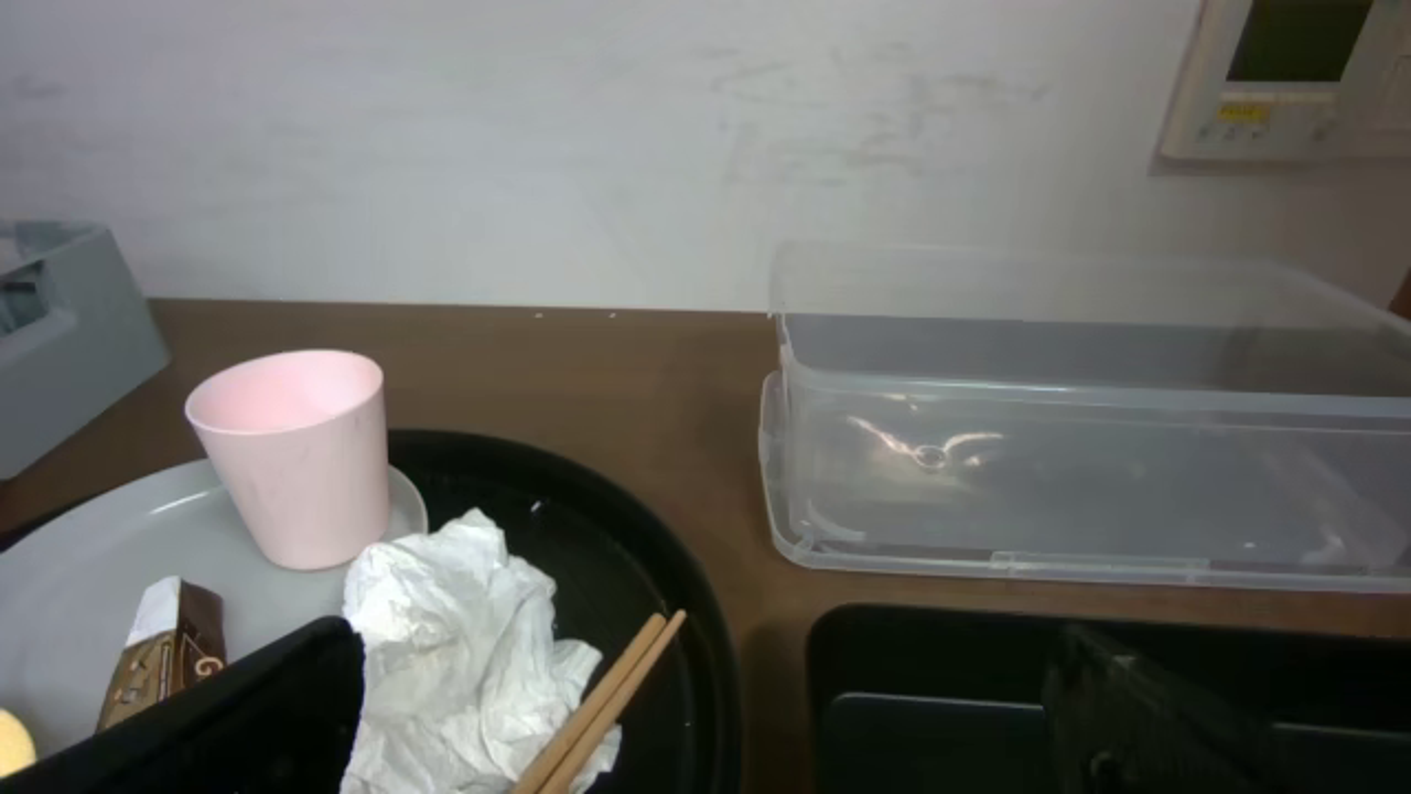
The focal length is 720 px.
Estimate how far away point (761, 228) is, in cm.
59.4
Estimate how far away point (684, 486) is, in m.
0.408
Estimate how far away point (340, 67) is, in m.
0.543
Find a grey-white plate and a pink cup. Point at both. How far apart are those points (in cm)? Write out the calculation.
Grey-white plate: pixel (159, 530), depth ~ 35.2 cm
Pink cup: pixel (256, 411), depth ~ 33.1 cm
Difference across the image ~ 8.6 cm
Depth difference = 35.2 - 33.1 = 2.1 cm
Total distance = sqrt(difference across the image**2 + depth difference**2) = sqrt(8.6**2 + 2.1**2) = 8.9 cm
